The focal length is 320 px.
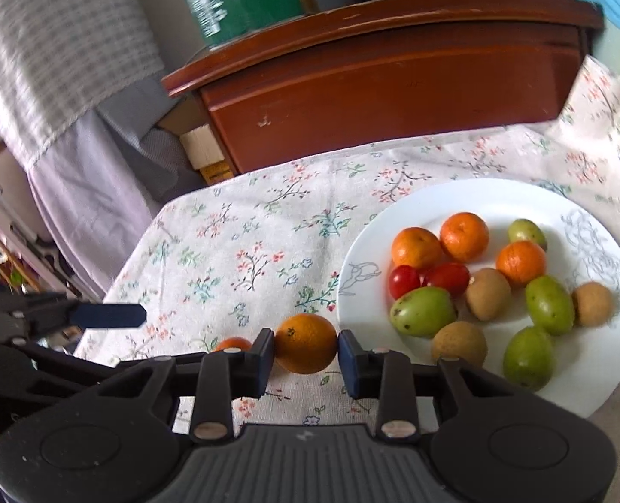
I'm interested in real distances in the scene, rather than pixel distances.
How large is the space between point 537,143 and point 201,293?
36.1 cm

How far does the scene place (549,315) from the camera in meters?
0.13

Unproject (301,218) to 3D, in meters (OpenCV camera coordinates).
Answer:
(-0.008, -0.031, 0.300)

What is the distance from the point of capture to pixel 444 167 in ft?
0.89

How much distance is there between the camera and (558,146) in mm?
242

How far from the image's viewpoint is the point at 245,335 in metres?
0.22

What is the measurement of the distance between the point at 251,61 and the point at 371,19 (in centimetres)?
12.3

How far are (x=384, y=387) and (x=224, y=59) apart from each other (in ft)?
1.05

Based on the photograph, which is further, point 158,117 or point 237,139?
point 158,117

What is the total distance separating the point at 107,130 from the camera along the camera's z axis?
439 millimetres

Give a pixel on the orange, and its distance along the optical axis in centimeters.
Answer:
[306, 342], 13.6 centimeters

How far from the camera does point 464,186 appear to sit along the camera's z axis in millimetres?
238

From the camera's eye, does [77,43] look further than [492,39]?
Yes

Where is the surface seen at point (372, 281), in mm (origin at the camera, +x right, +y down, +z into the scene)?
(40, 20, 204)

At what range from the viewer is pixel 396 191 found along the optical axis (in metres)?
0.28

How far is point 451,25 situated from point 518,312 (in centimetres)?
25.6

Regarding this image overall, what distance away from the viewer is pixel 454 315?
0.510 feet

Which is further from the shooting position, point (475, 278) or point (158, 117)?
point (158, 117)
